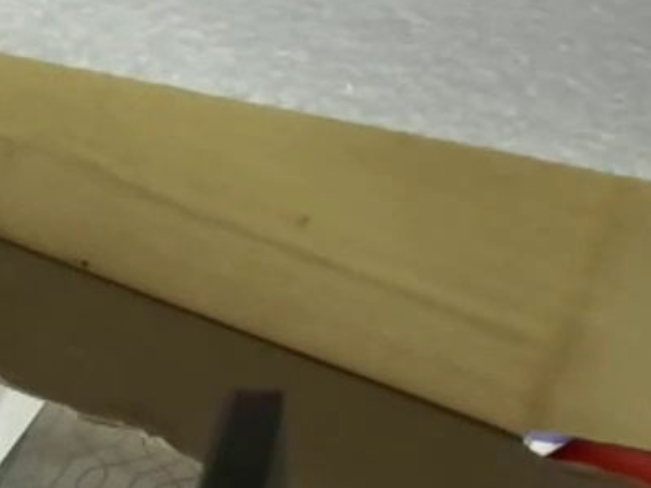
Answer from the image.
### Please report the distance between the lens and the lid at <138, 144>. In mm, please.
Roughly 266 millimeters.

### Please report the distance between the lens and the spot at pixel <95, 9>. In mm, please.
Roughly 250 millimeters.

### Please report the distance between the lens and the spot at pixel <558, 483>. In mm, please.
Roughly 254 millimeters.

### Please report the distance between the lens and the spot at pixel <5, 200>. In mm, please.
Roughly 274 millimeters.

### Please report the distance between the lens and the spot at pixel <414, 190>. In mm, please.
Roughly 258 millimeters.

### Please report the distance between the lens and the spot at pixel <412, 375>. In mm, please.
Roughly 266 millimeters.

